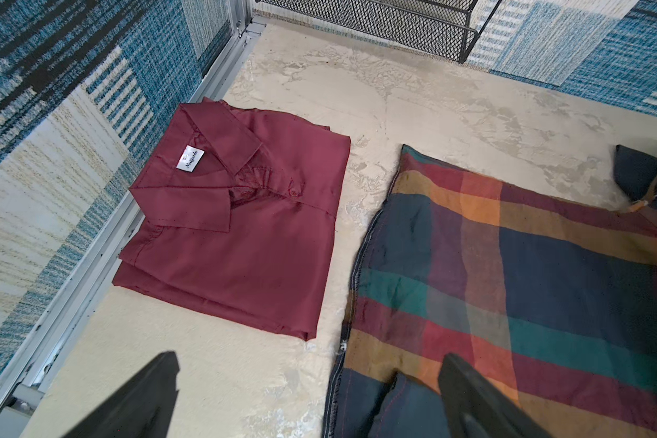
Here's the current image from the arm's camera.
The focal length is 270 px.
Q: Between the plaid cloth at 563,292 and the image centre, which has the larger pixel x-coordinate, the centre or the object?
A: The object
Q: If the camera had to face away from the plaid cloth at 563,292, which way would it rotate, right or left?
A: Left
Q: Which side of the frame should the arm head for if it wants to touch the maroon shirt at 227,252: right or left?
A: Left
